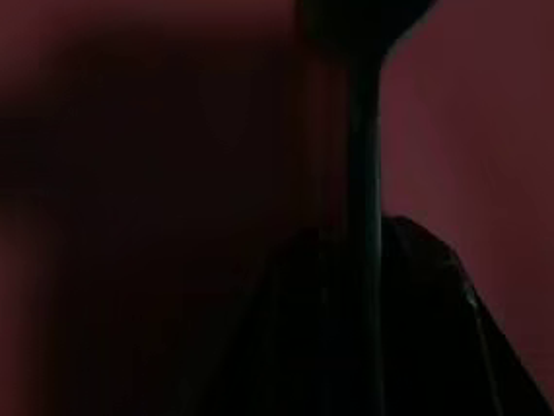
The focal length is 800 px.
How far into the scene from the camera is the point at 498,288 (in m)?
0.12

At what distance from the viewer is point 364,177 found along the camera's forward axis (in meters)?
0.11

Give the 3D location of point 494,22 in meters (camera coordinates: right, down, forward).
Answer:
(0.033, -0.029, 0.118)

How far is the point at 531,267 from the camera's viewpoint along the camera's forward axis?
0.383ft

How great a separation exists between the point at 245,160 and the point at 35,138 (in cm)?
3.2

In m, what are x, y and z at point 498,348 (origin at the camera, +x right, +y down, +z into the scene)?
(0.022, 0.014, 0.079)

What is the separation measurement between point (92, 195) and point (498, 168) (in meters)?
0.06

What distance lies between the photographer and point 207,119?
0.390 ft

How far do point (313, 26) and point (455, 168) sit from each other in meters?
0.03

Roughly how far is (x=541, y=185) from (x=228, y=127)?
0.05m

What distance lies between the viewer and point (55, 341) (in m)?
0.11

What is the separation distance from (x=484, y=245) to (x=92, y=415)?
61 millimetres

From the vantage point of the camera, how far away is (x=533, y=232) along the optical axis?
0.385 feet

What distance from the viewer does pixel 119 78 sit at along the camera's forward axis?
0.12m

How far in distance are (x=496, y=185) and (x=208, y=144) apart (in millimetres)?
44

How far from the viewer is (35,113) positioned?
122 millimetres

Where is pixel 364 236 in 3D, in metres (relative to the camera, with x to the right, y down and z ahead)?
(0.011, 0.003, 0.097)

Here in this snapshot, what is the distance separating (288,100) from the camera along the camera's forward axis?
0.392 feet
